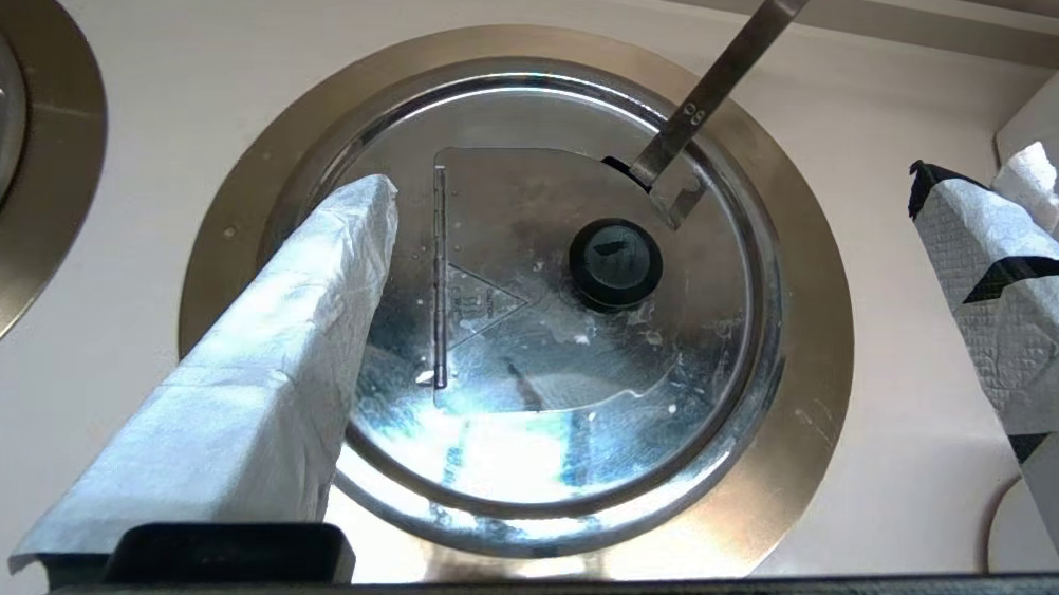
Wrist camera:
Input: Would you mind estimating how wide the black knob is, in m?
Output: 0.043 meters
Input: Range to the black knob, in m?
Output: 0.316 meters
